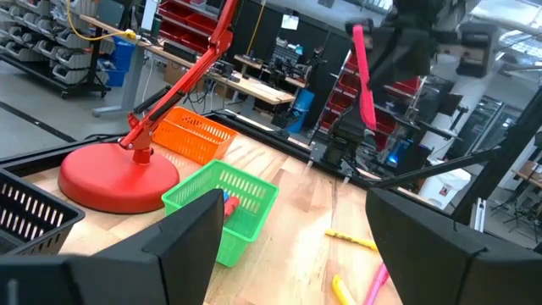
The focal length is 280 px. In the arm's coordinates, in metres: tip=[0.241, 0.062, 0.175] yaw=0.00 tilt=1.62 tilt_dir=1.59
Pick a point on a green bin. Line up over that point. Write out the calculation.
Green bin: at (217, 176)
Where the gripper would land: below the image
Gap right in the image ≈ -0.051 m
Gap up in the image ≈ 0.308 m
Image right, in the arm's axes = (cos(yaw), sin(yaw)) = (cos(0.00), sin(0.00)) = (1.000, 0.000)
Image up, in the arm's axes = (-sin(yaw), cos(yaw)) = (0.000, 1.000)
Move = gap right * image right + gap up * image up = -0.051 * (1.000, 0.000) + 0.308 * (0.000, 1.000) = (-0.051, 0.308) m
Goal = tip + move = (0.241, 0.062) + (-0.051, 0.308) = (0.190, 0.370) m
Length of the move = sqrt((-0.051)^2 + 0.308^2) = 0.312 m
Lined up before moving (within 0.02 m)? 0.312 >= 0.02, so no
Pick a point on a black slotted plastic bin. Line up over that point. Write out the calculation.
Black slotted plastic bin: at (38, 217)
Where the gripper would land: below the image
Gap right in the image ≈ -0.180 m
Gap up in the image ≈ 0.122 m
Image right, in the arm's axes = (cos(yaw), sin(yaw)) = (cos(0.00), sin(0.00)) = (1.000, 0.000)
Image up, in the arm's axes = (-sin(yaw), cos(yaw)) = (0.000, 1.000)
Move = gap right * image right + gap up * image up = -0.180 * (1.000, 0.000) + 0.122 * (0.000, 1.000) = (-0.180, 0.122) m
Goal = tip + move = (0.241, 0.062) + (-0.180, 0.122) = (0.061, 0.184) m
Length of the move = sqrt((-0.180)^2 + 0.122^2) = 0.217 m
Lined up before moving (within 0.02 m)? 0.217 >= 0.02, so no
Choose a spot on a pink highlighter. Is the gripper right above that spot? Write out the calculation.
Pink highlighter: at (381, 278)
Where the gripper would land: below the image
Gap right in the image ≈ 0.230 m
Gap up in the image ≈ 0.235 m
Image right, in the arm's axes = (cos(yaw), sin(yaw)) = (cos(0.00), sin(0.00)) = (1.000, 0.000)
Image up, in the arm's axes = (-sin(yaw), cos(yaw)) = (0.000, 1.000)
Move = gap right * image right + gap up * image up = 0.230 * (1.000, 0.000) + 0.235 * (0.000, 1.000) = (0.230, 0.235) m
Goal = tip + move = (0.241, 0.062) + (0.230, 0.235) = (0.471, 0.297) m
Length of the move = sqrt(0.230^2 + 0.235^2) = 0.329 m
Lined up (within 0.02 m)? 0.329 >= 0.02, so no
